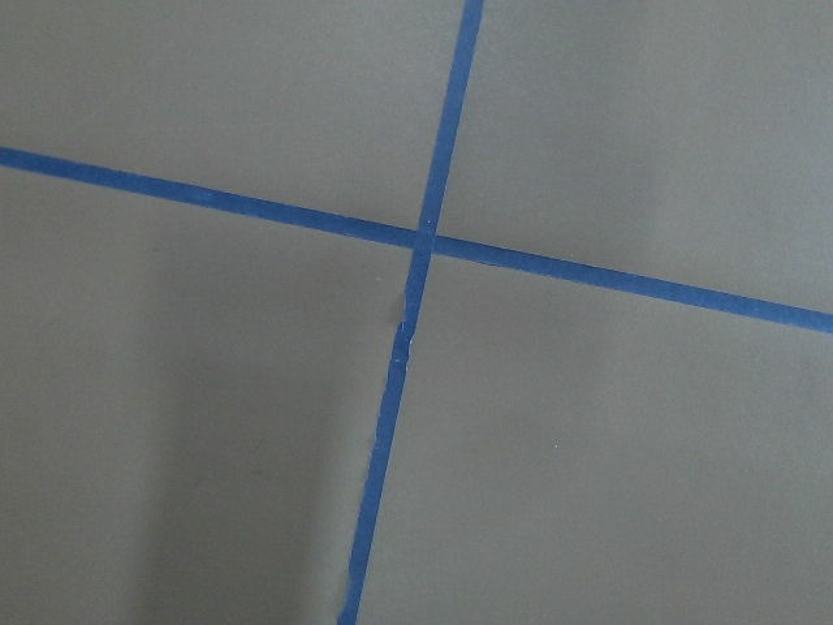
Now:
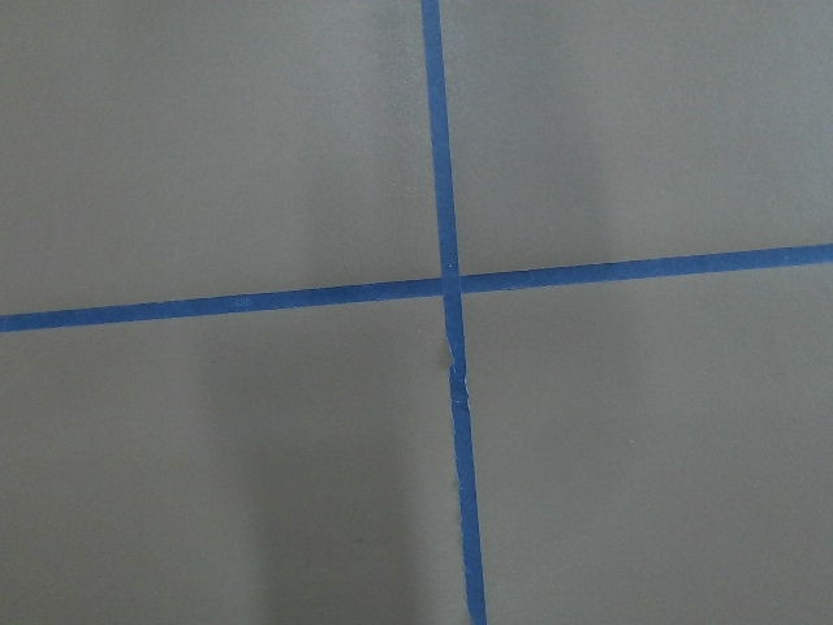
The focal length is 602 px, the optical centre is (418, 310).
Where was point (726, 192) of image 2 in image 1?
[720, 228]
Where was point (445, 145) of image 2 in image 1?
[460, 96]
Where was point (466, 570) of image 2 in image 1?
[357, 529]
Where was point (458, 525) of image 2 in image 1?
[362, 483]
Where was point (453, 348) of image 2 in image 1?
[408, 305]
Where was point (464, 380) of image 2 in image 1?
[409, 341]
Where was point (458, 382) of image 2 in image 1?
[403, 341]
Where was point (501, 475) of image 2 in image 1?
[419, 445]
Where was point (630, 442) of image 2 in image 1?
[554, 446]
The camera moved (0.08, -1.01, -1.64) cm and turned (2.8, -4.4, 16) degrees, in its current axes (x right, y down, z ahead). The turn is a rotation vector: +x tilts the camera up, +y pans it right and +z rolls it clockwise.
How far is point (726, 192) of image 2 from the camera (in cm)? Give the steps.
Match in image 1: (720, 228)
Lens distortion: small
With the camera's turn undone = (720, 228) rotated by (-2.8, 4.4, -16) degrees = (745, 166)
Parallax in y = 166 − 192 = -26 px
Pixels from centre = 166 − 310 = -144 px
Depth = (focal length × move down − pixels from centre × move ahead) / parallax = (602 × (-1.01) − (-144) × (-1.64)) / (-26) = (-608.02 − 236.16) / (-26) = -844.18 / (-26) = 32.5 cm
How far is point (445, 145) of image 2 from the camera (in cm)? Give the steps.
Match in image 1: (460, 96)
Lens distortion: small
With the camera's turn undone = (460, 96) rotated by (-2.8, 4.4, -16) degrees = (449, 118)
Parallax in y = 118 − 145 = -27 px
Pixels from centre = 118 − 310 = -192 px
Depth = (focal length × move down − pixels from centre × move ahead) / parallax = (602 × (-1.01) − (-192) × (-1.64)) / (-27) = (-608.02 − 314.88) / (-27) = -922.9 / (-27) = 34.2 cm
